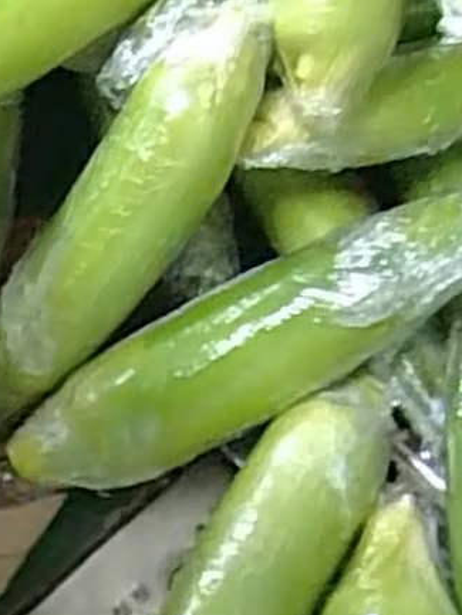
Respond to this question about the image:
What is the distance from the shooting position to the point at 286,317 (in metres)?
0.441

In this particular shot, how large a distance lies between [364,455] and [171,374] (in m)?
0.085

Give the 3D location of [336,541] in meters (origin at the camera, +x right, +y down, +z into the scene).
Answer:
(0.041, 0.091, 0.434)

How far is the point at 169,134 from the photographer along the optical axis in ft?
1.380

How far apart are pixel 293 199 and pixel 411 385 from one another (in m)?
0.106

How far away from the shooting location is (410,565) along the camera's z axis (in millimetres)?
430

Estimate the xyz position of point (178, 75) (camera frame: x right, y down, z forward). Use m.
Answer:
(-0.022, -0.096, 0.428)

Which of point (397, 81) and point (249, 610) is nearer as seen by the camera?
point (249, 610)

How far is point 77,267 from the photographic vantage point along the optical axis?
0.445 metres

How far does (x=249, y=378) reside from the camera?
0.447 m

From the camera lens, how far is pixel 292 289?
0.440 meters

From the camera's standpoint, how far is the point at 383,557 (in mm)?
433

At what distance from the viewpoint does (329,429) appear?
445 millimetres

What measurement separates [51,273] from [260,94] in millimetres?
119

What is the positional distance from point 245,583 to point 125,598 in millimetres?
75

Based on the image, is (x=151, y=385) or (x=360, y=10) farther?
(x=151, y=385)

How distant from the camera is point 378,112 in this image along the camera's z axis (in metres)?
0.453

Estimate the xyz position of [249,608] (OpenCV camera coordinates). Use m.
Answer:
(0.006, 0.114, 0.420)

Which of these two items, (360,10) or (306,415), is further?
(306,415)

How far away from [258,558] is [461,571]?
0.255 ft

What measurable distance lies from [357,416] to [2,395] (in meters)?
0.158
